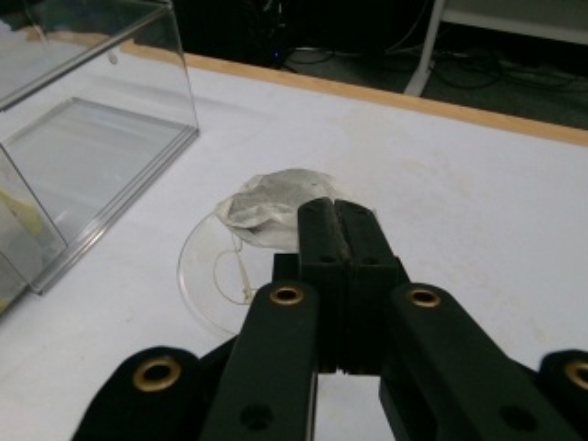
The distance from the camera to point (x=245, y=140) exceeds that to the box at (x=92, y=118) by 10.9 cm.
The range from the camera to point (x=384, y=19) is 149.9 cm.
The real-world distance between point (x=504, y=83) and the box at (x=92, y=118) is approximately 190.4 cm.
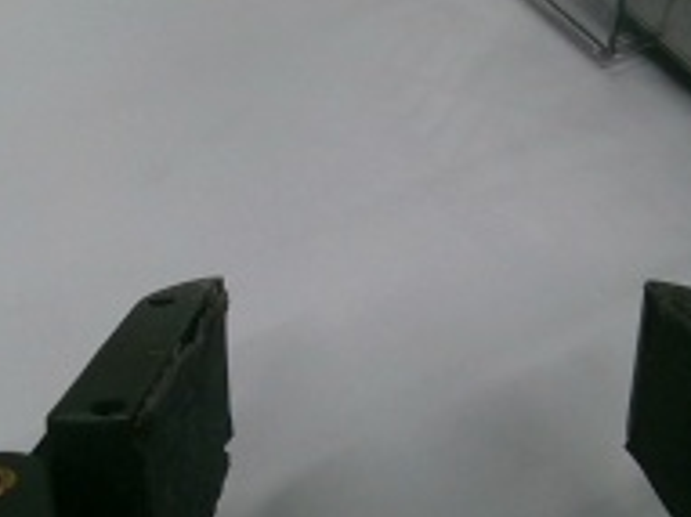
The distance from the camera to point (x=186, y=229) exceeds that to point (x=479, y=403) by 2.8 cm.
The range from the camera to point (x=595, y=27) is 17.2 cm.
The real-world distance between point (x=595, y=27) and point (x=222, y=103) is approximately 8.3 cm.
